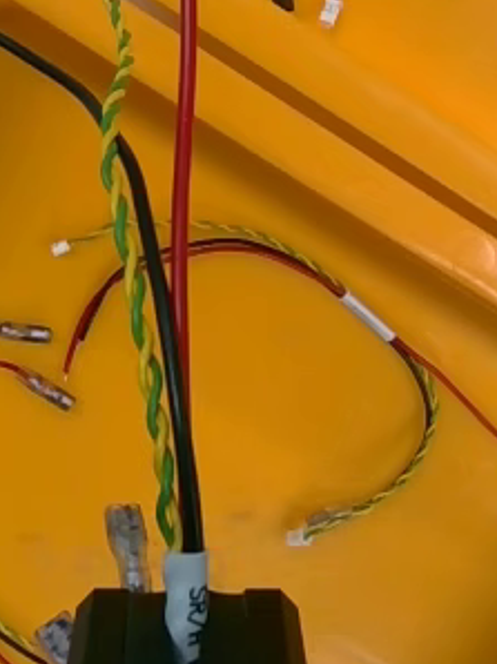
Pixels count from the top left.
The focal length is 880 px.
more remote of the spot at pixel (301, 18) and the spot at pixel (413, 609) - the spot at pixel (413, 609)
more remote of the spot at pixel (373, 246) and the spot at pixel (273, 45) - the spot at pixel (373, 246)
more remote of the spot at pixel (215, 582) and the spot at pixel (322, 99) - the spot at pixel (215, 582)
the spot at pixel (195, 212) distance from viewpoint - 291 mm
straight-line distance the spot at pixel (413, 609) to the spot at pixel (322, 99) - 209 mm
